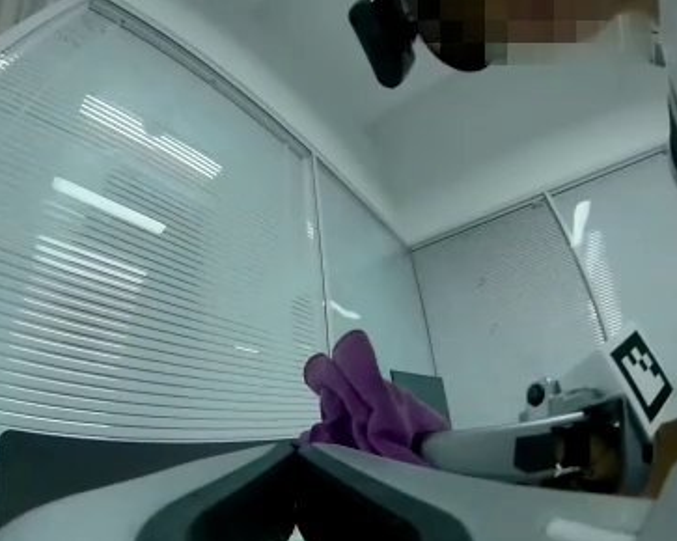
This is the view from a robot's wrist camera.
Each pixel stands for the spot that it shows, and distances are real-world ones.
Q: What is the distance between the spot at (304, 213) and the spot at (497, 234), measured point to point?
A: 5.3 ft
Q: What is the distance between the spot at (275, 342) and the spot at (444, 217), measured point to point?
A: 6.6 ft
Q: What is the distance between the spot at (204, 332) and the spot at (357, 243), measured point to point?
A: 3.6 ft
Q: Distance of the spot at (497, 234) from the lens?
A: 6.9 ft
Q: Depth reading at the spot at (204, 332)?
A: 2.0 ft
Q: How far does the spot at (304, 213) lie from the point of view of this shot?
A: 4.1 ft
